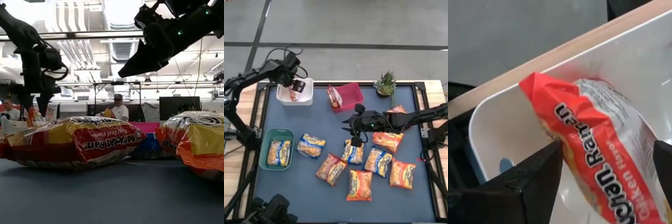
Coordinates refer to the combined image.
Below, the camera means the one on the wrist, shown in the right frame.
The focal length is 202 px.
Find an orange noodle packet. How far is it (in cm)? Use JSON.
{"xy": [603, 155], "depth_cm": 9.6}
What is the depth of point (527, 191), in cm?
6.2
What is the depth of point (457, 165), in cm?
20.5
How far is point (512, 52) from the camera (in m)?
1.02
